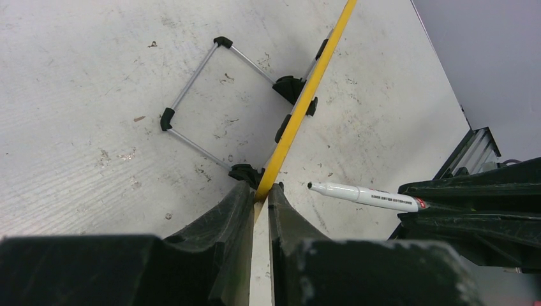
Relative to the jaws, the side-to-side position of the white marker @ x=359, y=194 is 0.057 m right.
